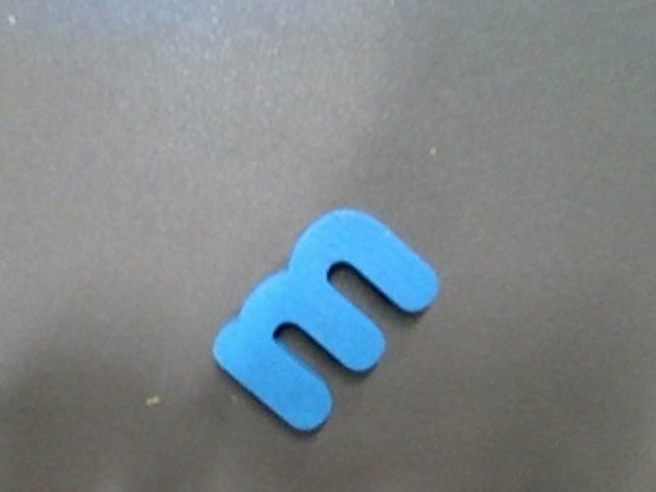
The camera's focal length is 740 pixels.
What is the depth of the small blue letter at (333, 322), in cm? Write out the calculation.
Real size ≈ 2.3 cm
Endpoints: (278, 273), (376, 361)
Size in pixels = √((376 - 278)² + (361 - 273)²) = 132 px
Distance = focal length · real size / size in pixels = 740 · 2.3 / 132 = 12.9 cm
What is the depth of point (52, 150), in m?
0.132
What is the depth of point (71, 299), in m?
0.136
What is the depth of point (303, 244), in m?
0.126
